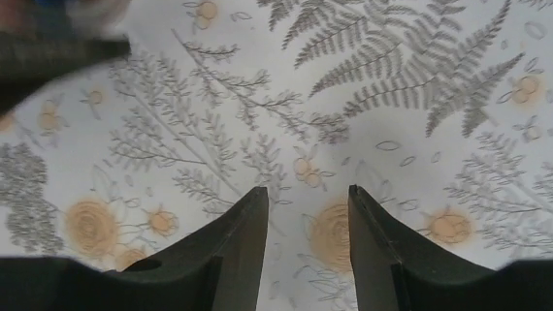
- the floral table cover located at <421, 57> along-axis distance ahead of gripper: 8.3 cm
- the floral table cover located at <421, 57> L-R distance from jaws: 5.9 cm right
